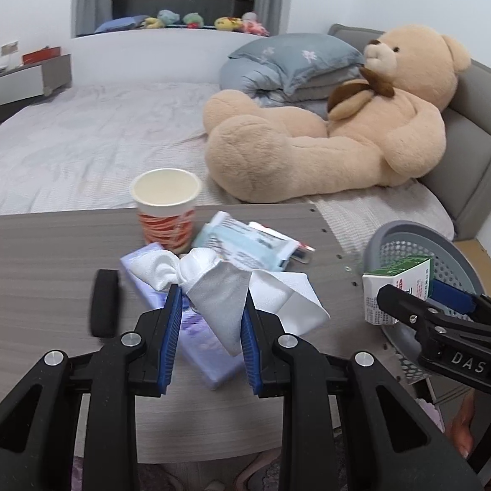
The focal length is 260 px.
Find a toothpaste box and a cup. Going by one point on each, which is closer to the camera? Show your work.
Toothpaste box: at (412, 274), depth: about 14.7 cm
Cup: at (163, 193), depth: about 28.5 cm
Compare the depths: 14.7 < 28.5
Answer: toothpaste box
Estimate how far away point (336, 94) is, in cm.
69.9
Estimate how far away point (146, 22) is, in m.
1.337
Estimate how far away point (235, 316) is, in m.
0.109
